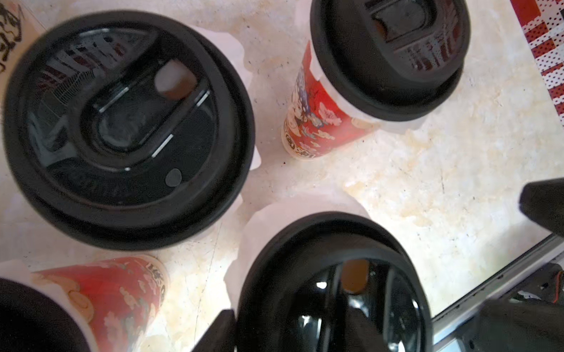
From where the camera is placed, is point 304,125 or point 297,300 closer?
point 297,300

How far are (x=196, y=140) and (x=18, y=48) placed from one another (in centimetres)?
13.2

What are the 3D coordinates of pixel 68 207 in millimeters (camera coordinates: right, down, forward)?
(-67, 10, 78)

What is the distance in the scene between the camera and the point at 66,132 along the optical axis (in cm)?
8.2

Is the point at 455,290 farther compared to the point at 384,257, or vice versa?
the point at 455,290

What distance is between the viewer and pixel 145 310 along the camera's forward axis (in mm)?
165

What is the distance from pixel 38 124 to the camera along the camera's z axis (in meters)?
0.081

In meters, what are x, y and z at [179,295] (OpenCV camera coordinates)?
(-0.104, 0.114, 0.245)

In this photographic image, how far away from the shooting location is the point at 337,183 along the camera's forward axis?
0.296m

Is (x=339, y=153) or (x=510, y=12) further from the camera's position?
(x=510, y=12)

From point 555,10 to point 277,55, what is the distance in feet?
1.690

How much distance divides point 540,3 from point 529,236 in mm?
401

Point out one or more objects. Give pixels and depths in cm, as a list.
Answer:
- black lid (129,130): 8.7 cm

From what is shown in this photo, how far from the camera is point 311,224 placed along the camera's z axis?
0.099 metres

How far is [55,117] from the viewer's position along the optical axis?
8.2 centimetres

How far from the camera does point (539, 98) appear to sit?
390mm

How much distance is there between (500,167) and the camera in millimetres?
352

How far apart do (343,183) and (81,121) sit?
260 millimetres
